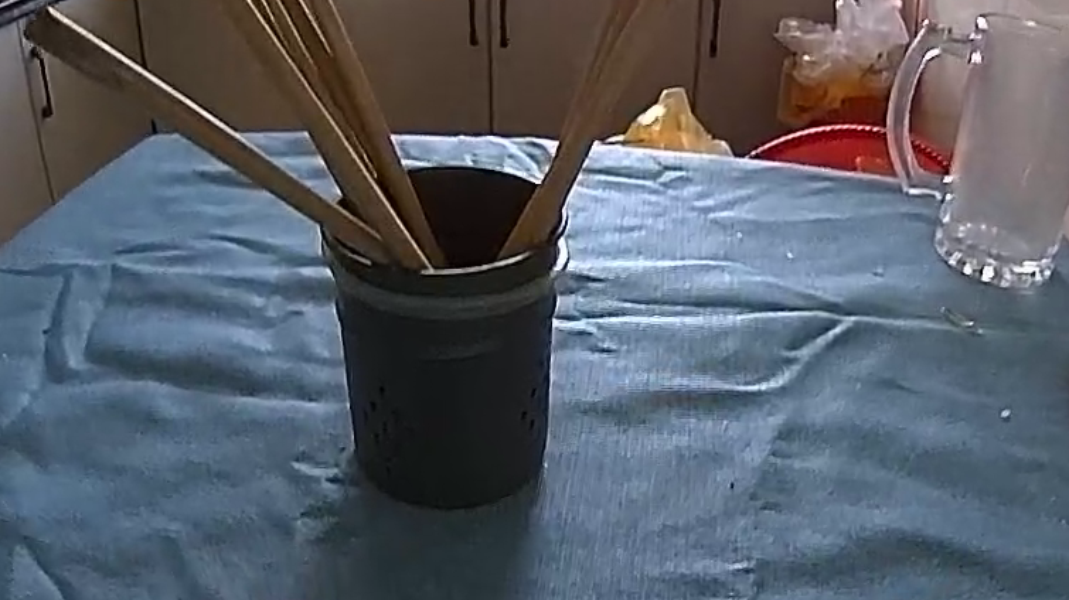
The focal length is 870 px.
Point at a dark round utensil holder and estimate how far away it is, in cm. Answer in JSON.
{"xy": [449, 348], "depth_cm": 26.9}
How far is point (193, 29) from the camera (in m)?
1.457
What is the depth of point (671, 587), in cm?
28.5
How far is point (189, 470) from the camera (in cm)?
31.8
